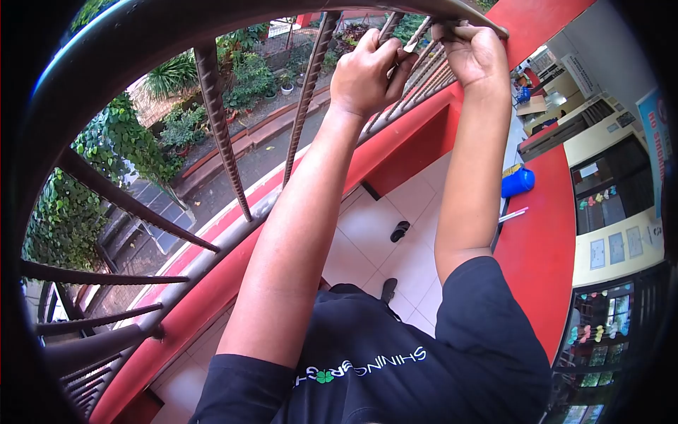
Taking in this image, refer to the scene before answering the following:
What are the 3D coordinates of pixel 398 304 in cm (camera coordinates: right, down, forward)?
(47.2, 85.6, 182.2)

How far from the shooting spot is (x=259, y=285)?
0.647ft

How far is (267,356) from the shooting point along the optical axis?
160 mm

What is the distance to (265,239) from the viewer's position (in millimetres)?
215

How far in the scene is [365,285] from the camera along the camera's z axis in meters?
1.78

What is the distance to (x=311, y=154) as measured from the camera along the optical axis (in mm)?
250

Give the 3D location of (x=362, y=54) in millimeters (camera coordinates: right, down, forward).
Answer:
(17, -176, 199)

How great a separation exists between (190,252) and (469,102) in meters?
0.63

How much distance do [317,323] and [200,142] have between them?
19.638 ft

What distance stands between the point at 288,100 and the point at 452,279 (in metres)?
7.17

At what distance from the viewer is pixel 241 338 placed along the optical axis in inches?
6.49

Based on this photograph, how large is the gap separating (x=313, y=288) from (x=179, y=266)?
1.421 ft

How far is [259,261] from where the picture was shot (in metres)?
0.21

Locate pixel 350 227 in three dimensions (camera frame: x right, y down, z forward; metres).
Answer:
(0.029, 0.154, 1.977)

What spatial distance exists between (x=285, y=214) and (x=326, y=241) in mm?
55

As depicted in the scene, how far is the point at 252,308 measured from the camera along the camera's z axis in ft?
0.60

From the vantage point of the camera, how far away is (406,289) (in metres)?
1.89

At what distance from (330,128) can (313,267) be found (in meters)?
0.17
